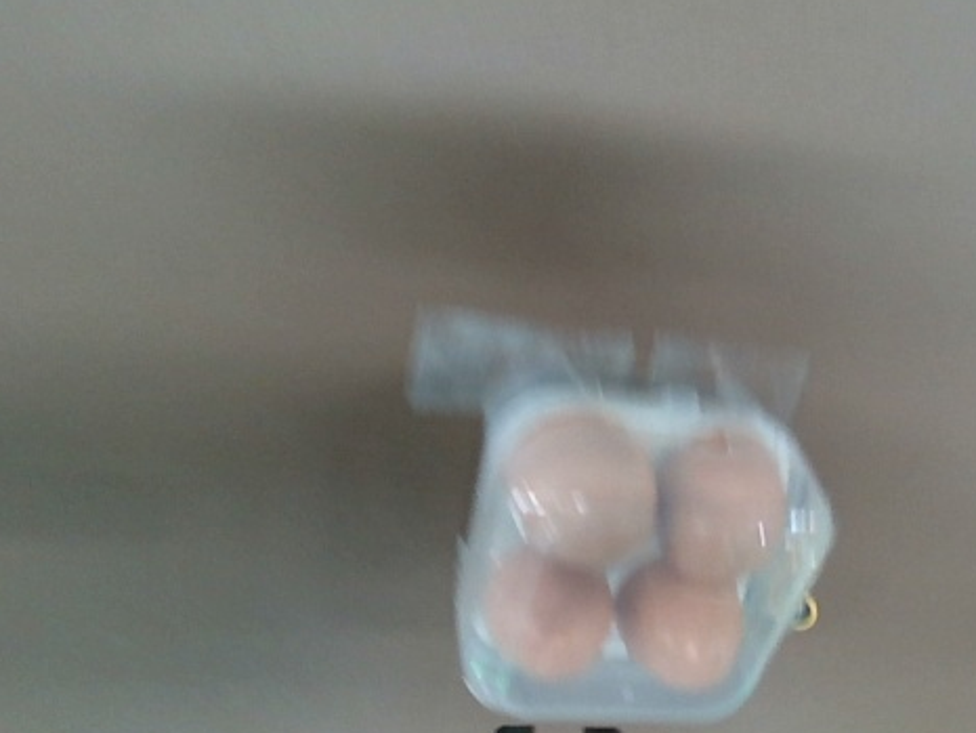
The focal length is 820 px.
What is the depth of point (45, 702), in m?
0.268
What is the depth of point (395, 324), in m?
0.230
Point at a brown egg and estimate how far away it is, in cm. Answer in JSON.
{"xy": [679, 622], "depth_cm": 24.7}
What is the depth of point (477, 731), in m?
0.320
